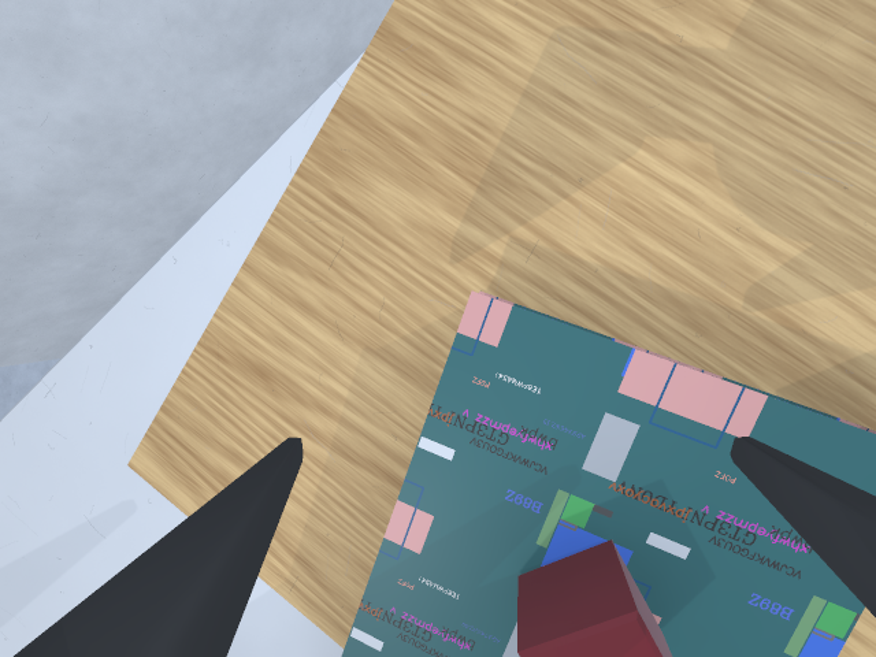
the block at (586, 609) lateral offset from the gripper axis: Right by 1.7 cm
the book at (589, 474) sideways distance from gripper: Right by 2.5 cm
claw tip to pixel (426, 589) distance: 7.1 cm
wrist image vertical delta from the gripper's centerline to the book at (589, 474): Down by 2.3 cm
fingertip plane to the book at (589, 474): 1.9 cm
closer_to_gripper pixel (734, 281) vs pixel (100, 393): Pixel (734, 281)
